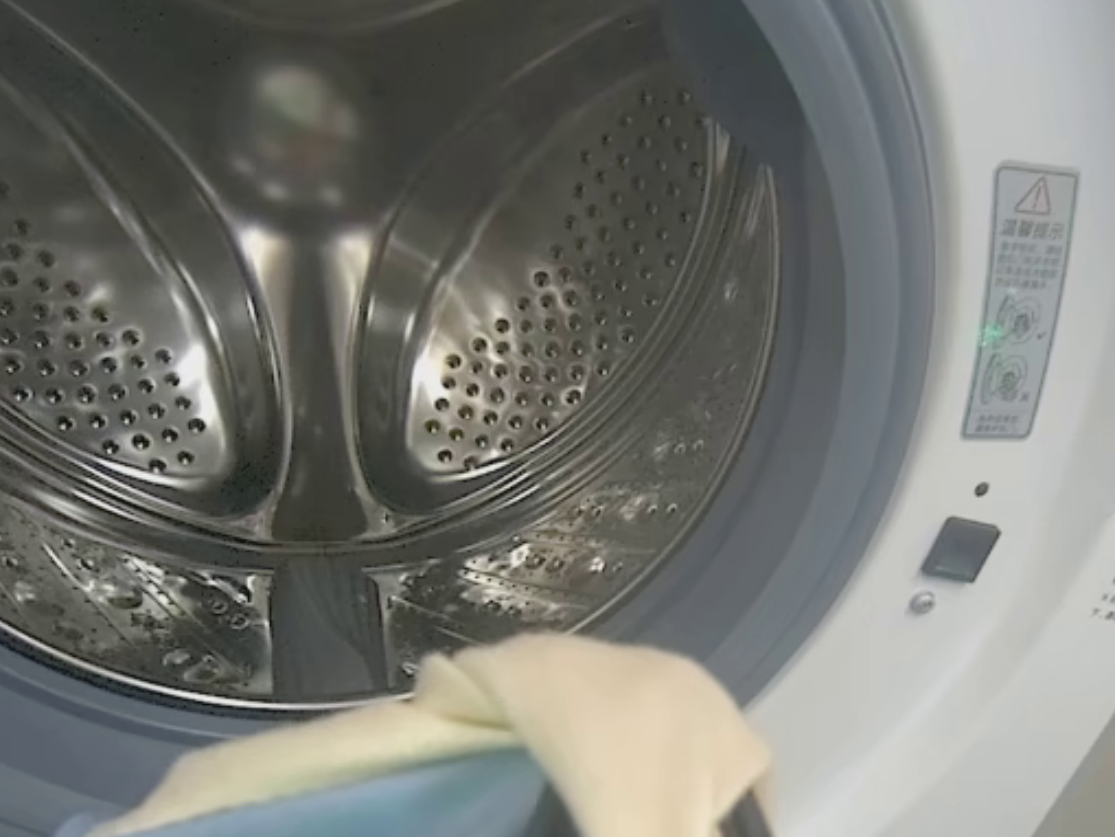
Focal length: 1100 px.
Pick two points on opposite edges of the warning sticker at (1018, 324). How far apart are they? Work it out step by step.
Physical size ≈ 7.9 cm
Edges: (1004, 437), (1038, 167)
Size in pixels = √((1038 - 1004)² + (437 - 167)²) = 272 px
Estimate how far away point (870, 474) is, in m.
0.320
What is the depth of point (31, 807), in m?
0.306
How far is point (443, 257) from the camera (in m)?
0.569
